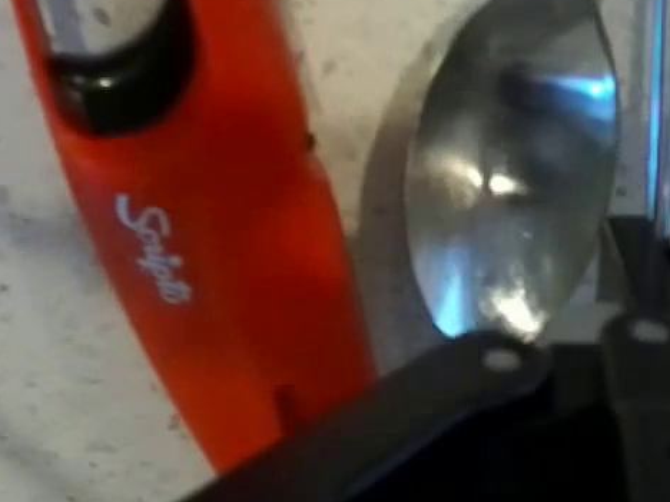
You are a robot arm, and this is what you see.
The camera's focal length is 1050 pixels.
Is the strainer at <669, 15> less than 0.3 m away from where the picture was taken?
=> Yes
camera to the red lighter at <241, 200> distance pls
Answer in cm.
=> About 16 cm
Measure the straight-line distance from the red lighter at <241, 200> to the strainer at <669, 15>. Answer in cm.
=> About 8 cm
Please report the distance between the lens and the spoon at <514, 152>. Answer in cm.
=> About 18 cm
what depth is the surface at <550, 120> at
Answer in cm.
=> About 18 cm
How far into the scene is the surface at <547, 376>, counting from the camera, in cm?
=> About 12 cm
